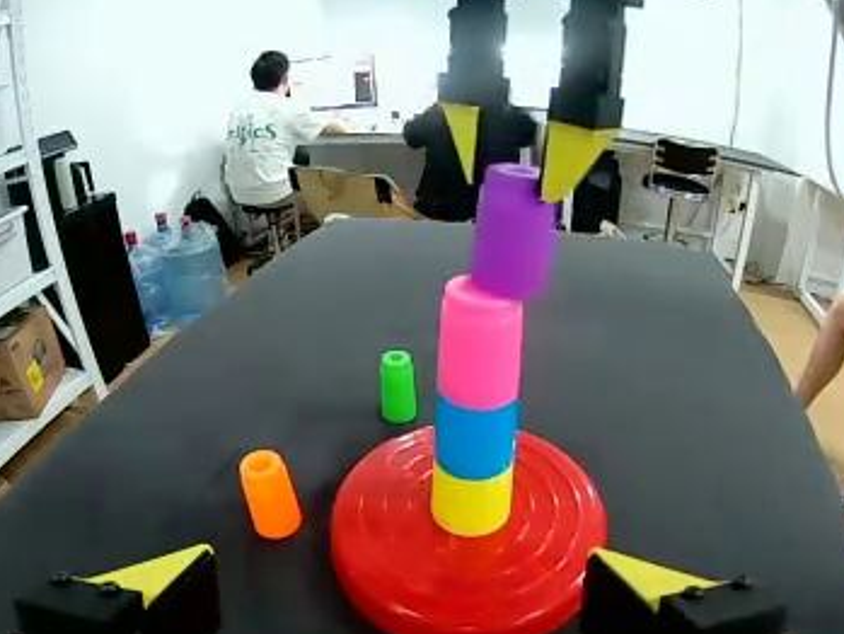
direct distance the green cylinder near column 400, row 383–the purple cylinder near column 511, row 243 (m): 0.208
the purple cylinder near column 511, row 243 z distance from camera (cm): 20.0
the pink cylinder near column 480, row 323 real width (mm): 37
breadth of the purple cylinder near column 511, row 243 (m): 0.032
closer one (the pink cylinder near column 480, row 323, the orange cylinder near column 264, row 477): pink cylinder
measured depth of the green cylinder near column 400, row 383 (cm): 39.4
